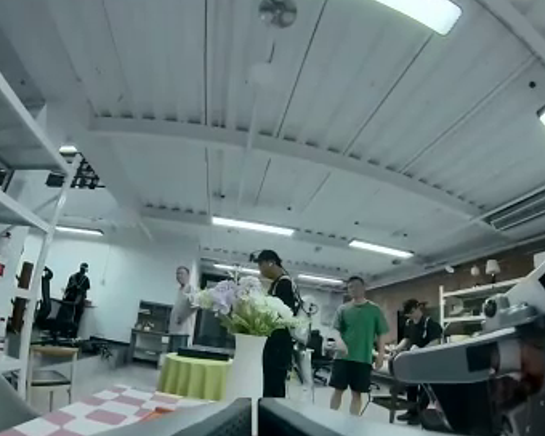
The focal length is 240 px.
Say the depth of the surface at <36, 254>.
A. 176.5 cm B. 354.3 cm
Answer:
B
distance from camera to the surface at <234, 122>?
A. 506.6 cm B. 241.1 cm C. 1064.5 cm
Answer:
B
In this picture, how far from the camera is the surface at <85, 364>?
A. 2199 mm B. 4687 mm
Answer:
A
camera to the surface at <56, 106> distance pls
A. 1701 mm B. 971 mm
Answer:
A
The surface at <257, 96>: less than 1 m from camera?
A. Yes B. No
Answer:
B
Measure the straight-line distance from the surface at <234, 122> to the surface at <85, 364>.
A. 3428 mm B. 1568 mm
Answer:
A
